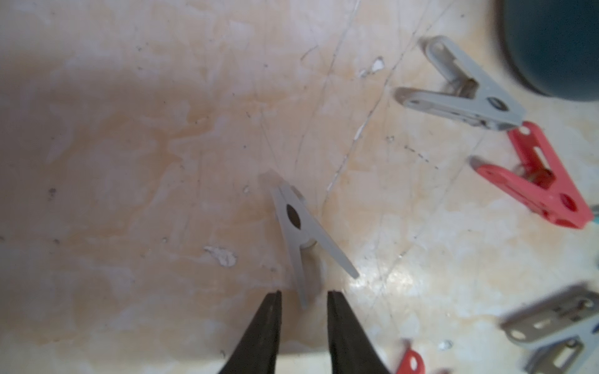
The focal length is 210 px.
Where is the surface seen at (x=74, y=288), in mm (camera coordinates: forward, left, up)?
(100, 109, -46)

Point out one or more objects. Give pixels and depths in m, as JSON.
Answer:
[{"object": "grey clothespin", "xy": [298, 223], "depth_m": 0.105}]

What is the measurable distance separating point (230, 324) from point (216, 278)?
0.023 meters

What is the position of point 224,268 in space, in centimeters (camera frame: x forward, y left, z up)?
(10.4, 3.8, -3.9)

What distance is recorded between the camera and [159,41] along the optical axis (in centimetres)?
9.9

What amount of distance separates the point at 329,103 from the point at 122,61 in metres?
0.100

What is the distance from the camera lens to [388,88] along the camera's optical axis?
107mm

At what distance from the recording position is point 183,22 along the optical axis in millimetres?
100

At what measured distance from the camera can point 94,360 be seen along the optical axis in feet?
0.332

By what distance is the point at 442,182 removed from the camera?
109 mm

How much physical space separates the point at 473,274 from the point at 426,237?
3.3 cm

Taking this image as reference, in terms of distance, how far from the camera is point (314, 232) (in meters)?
0.106

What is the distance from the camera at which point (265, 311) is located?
0.258 feet

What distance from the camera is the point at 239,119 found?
10.2 centimetres

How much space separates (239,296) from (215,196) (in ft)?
0.158
